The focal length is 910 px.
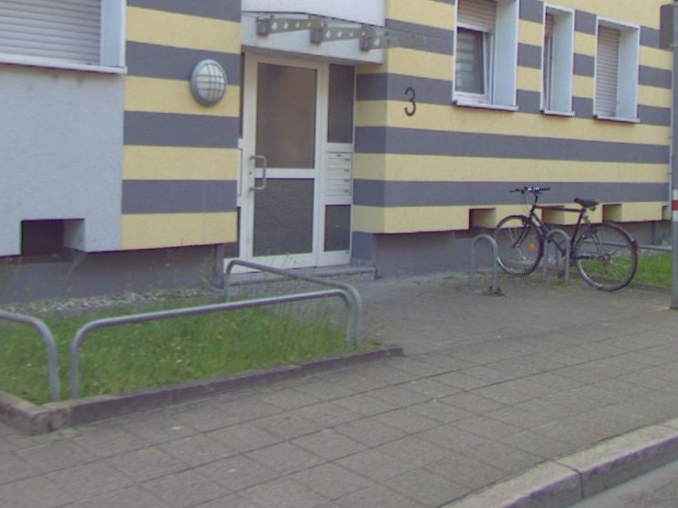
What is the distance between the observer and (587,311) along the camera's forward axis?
27.9ft

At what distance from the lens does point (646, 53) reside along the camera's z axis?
1387 cm

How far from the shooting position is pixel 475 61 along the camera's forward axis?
1179 cm

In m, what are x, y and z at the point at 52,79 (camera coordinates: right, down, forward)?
(-2.22, -1.30, 6.77)

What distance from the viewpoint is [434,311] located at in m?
8.06

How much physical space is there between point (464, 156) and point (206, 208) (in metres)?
3.86

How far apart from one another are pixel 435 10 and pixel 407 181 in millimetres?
1871

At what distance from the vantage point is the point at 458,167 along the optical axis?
423 inches

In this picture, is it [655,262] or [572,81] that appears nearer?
[655,262]

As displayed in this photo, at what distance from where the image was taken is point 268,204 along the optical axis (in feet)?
30.0

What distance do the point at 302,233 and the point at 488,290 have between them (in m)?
1.93

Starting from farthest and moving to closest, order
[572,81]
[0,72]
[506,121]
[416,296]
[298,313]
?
[572,81] > [506,121] > [416,296] > [298,313] > [0,72]

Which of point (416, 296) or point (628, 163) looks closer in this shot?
point (416, 296)

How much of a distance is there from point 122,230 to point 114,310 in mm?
1026

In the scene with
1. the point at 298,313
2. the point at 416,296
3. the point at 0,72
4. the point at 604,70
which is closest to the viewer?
the point at 0,72

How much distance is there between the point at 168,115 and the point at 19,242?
1.62m

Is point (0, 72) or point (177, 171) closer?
point (0, 72)

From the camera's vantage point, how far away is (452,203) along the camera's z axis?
10.7 metres

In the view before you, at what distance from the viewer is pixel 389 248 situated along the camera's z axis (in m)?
10.2

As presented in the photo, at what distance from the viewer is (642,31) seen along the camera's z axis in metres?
13.7

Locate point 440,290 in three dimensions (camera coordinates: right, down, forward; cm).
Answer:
(96, 33, 918)

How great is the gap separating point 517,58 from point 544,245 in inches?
94.9

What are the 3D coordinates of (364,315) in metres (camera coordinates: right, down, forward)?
(0.19, 0.48, 7.66)
